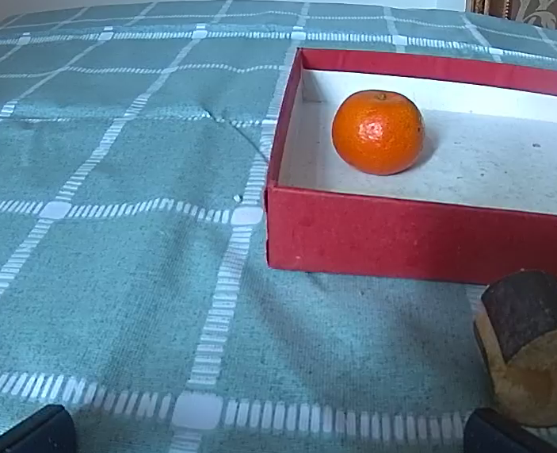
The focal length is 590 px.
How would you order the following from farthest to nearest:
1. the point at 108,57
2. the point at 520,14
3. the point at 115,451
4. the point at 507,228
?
1. the point at 520,14
2. the point at 108,57
3. the point at 507,228
4. the point at 115,451

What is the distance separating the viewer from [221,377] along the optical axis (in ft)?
0.56

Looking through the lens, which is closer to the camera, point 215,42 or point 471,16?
point 215,42

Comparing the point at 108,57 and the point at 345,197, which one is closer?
the point at 345,197

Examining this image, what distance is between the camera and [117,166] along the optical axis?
28.8cm

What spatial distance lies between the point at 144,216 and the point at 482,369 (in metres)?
0.15

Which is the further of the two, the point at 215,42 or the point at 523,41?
the point at 523,41

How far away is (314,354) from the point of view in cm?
17.9

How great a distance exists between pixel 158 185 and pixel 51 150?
8.3cm

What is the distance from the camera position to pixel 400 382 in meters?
0.17

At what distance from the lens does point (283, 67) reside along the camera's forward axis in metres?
0.43

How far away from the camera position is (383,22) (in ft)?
1.90

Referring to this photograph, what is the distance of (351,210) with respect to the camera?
0.642 ft

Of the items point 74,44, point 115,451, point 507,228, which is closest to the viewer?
point 115,451

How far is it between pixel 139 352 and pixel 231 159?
5.53 inches

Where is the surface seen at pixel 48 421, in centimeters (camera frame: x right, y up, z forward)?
(-5.4, -4.5, 12.6)

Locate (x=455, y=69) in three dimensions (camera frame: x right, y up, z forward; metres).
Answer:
(0.111, 0.099, 0.350)

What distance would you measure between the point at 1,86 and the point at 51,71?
0.150ft

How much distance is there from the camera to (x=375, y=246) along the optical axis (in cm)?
20.3

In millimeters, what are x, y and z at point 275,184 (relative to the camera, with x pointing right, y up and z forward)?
(-1, 14, 199)

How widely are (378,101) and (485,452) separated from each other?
182mm

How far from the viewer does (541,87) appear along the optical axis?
1.139ft

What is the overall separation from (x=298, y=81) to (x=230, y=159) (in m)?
0.07
